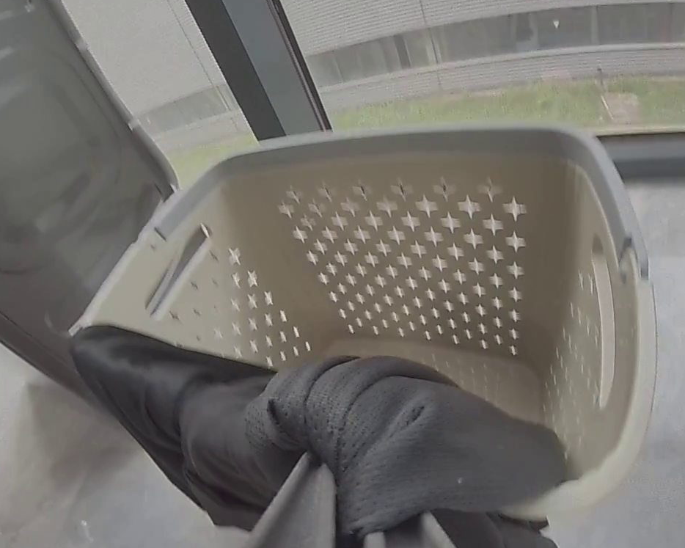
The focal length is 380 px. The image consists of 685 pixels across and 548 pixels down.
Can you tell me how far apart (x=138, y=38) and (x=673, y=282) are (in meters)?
1.140

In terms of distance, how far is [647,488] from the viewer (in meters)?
0.340

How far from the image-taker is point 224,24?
51.6cm

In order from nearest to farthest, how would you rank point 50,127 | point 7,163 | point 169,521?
point 7,163 < point 50,127 < point 169,521

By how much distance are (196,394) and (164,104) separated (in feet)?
2.803

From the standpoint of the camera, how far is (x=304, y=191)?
396 millimetres

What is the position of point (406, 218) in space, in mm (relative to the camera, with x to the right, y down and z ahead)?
(64, -54, 375)

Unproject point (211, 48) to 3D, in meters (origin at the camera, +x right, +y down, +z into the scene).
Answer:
(-0.218, -0.374, 0.551)

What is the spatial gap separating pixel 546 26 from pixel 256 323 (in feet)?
2.188

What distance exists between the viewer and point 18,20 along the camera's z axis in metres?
0.352

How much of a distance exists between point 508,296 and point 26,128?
25.18 inches

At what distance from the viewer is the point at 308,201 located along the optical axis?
406 mm

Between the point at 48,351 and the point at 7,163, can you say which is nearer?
the point at 7,163

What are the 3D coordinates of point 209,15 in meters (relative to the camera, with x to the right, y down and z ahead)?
(-0.212, -0.409, 0.506)

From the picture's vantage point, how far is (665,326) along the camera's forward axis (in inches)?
17.69

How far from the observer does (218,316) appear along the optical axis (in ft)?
1.369

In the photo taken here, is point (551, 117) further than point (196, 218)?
Yes

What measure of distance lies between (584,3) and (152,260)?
0.737 m

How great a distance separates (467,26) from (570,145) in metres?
0.479

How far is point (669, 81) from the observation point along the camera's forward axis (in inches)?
20.35

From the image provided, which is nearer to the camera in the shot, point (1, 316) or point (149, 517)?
point (1, 316)

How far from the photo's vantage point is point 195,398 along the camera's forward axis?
0.773 ft

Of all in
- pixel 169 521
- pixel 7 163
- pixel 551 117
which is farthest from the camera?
pixel 551 117
